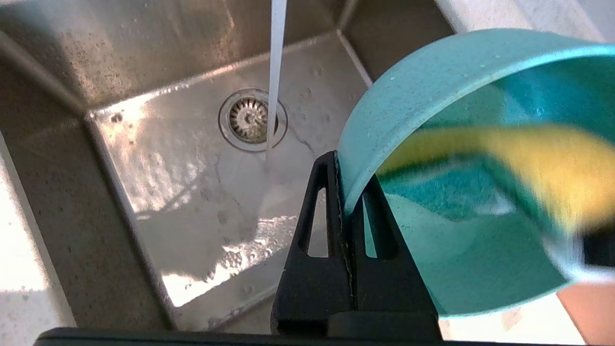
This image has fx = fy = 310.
**Question:** Given the teal-blue bowl @ <433, 86> and the point at <256, 138>, return the one closer to the camera.
**Answer:** the teal-blue bowl @ <433, 86>

**Question:** How much further from the lens than the point at <514, 197> is the point at <31, 287>?
**Answer:** about 7.9 centimetres

**Question:** I need to know which is nearer the camera, the point at <305, 123> or the point at <97, 98>.
**Answer:** the point at <97, 98>

**Question:** Could you check if the drain strainer @ <249, 118> is closer to the camera than 100 centimetres?
**Answer:** yes

**Question:** Relative to the camera, is the point at <568, 16> nearer than the point at <49, 299>?
**Answer:** no

**Question:** i need the depth for the steel sink @ <192, 192>
**Answer:** about 47.8 centimetres

